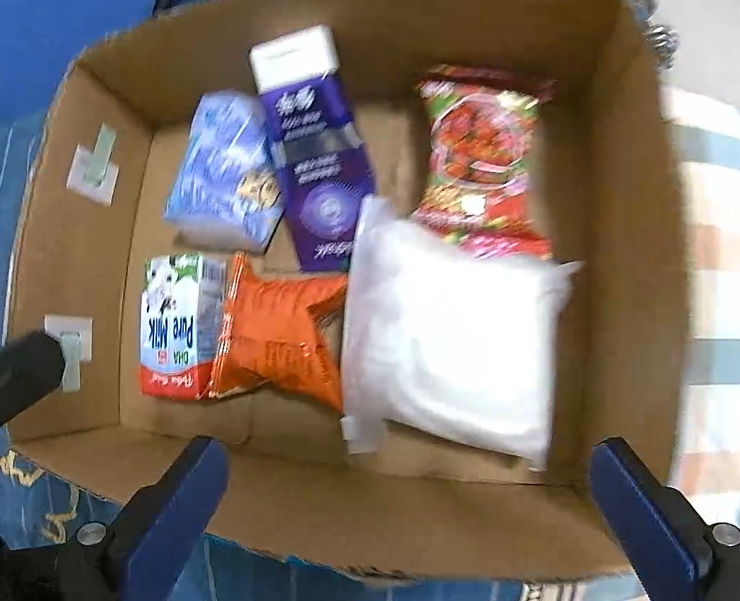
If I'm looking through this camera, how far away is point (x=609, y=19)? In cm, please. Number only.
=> 16.2
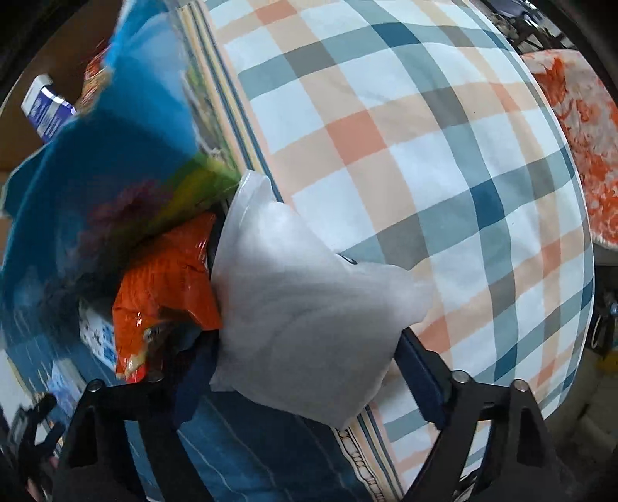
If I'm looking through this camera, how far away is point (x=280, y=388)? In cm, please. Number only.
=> 12.0
